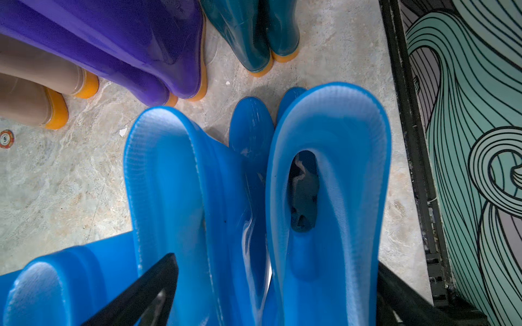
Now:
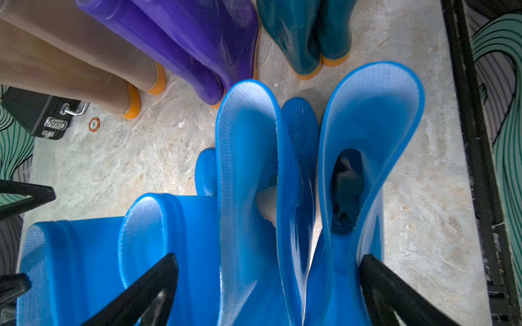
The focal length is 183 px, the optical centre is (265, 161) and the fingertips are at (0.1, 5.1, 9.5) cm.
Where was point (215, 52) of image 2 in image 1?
[146, 52]
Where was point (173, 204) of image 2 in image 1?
[79, 257]
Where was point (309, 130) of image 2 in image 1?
[264, 133]
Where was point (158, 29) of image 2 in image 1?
[63, 29]
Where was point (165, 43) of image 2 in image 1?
[77, 44]
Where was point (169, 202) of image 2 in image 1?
[73, 257]
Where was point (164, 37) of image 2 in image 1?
[74, 38]
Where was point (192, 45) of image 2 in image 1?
[112, 46]
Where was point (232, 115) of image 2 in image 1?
[148, 144]
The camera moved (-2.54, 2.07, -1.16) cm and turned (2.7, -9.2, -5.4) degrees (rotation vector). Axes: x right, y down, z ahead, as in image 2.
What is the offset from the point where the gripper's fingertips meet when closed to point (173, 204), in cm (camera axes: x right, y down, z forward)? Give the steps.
Match in image 1: (79, 257)
Lens distortion: small
With the camera's turn undone = (79, 257) rotated by (-2.7, 9.2, 5.4) degrees = (120, 240)
Parallax in x = 120 - 173 = -53 px
Pixels from centre = 120 - 265 = -145 px
Depth = (focal length * move right - pixels from centre * move ahead) / parallax = (183 * (-2.54) - (-145) * (-1.16)) / (-53) = (-464.82 - 168.2) / (-53) = -633.02 / (-53) = 11.9 cm
Right of the camera ≈ -6.0 cm
Down from the camera ≈ 2.6 cm
Offset = (right, down, depth) - fingertips = (-6.0, 2.6, 11.9) - (0.1, 5.1, 9.5) = (-6.1, -2.5, 2.4) cm
If I closed now, would that point be between the fingertips? no
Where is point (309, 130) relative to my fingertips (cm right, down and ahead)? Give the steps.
Match in image 1: (264, 133)
Lens distortion: small
With the camera's turn undone = (264, 133) rotated by (-2.7, 9.2, 5.4) degrees = (296, 143)
Parallax in x = 296 - 309 = -13 px
Pixels from centre = 296 - 265 = 31 px
Depth = (focal length * move right - pixels from centre * move ahead) / parallax = (183 * (-2.54) - 31 * (-1.16)) / (-13) = (-464.82 - (-35.96)) / (-13) = -428.86 / (-13) = 33.0 cm
Right of the camera ≈ 7.9 cm
Down from the camera ≈ -5.1 cm
Offset = (right, down, depth) - fingertips = (7.9, -5.1, 33.0) - (0.1, 5.1, 9.5) = (7.8, -10.2, 23.5) cm
If I closed now, would that point be between the fingertips? no
